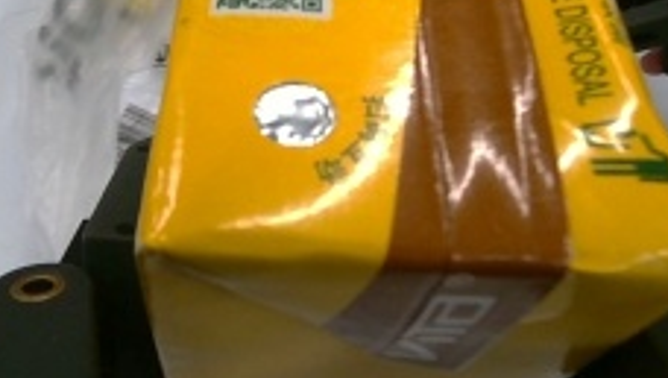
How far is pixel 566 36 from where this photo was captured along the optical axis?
68 millimetres

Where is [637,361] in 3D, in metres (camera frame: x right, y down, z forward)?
(0.032, 0.019, 0.073)

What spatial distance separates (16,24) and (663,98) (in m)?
0.38

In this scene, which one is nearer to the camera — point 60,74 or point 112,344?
point 112,344

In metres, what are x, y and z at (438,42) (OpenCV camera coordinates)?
(0.010, -0.015, 0.065)

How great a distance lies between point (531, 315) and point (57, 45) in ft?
0.85

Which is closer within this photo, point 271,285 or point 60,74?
point 271,285

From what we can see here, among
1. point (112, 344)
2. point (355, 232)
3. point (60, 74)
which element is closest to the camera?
point (355, 232)

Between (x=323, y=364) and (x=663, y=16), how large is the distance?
0.896 ft

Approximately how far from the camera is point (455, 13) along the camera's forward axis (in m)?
0.07

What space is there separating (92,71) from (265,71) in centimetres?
24.6

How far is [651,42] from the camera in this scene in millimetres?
298

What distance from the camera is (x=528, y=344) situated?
69 millimetres

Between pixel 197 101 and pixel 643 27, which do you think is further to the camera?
pixel 643 27

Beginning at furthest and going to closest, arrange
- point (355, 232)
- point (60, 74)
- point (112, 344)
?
point (60, 74) > point (112, 344) > point (355, 232)

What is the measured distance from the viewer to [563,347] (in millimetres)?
70

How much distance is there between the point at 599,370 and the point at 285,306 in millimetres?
43

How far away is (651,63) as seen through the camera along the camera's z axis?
0.32 metres

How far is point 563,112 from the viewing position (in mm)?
64

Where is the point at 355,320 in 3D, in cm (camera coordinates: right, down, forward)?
(0.2, 1.3, 6.3)

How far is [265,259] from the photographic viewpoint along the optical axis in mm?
53

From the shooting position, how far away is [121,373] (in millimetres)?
81

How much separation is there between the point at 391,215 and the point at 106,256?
4.0 cm
